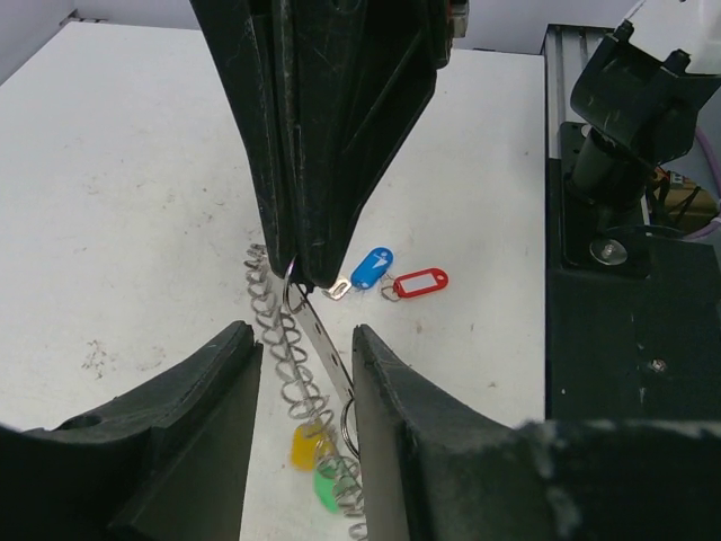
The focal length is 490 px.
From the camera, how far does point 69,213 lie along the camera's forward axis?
48.0 cm

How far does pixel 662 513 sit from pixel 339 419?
33.8cm

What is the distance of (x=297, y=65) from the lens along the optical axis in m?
0.116

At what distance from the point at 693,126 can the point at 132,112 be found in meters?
0.573

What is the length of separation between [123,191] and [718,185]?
0.594 m

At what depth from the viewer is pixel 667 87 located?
1.156ft

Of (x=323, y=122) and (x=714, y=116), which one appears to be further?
(x=714, y=116)

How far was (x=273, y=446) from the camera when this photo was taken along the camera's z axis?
1.126ft

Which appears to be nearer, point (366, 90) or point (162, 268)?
point (366, 90)

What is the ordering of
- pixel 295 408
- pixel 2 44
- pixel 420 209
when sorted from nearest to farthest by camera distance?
1. pixel 295 408
2. pixel 420 209
3. pixel 2 44

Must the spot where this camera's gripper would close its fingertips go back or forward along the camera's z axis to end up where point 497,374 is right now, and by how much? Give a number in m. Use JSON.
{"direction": "forward", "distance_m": 0.231}

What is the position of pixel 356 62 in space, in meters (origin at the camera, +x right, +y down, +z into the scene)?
(-0.001, -0.049, 0.116)

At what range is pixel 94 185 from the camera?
504 mm

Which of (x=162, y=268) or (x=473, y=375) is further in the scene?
(x=162, y=268)

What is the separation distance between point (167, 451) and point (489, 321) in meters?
0.368

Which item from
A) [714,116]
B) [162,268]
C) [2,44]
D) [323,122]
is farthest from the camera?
[2,44]

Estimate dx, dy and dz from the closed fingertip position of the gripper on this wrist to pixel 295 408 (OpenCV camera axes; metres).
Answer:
(-0.029, 0.081, 0.201)

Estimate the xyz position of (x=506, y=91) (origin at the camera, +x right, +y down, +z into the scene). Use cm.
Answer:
(17.2, -21.2, 59.6)

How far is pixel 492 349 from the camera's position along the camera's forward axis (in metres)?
0.392

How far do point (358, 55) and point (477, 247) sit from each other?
1.166 ft

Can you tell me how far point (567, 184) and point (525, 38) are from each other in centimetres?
31.0

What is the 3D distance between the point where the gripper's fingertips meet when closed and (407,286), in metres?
0.281

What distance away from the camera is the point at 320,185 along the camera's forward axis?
128mm

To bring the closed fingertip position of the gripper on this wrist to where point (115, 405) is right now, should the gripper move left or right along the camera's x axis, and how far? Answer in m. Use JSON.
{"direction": "left", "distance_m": 0.024}

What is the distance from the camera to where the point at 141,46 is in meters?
0.675

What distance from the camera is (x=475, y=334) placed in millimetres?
400

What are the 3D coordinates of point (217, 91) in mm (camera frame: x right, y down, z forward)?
(-180, -225, 603)
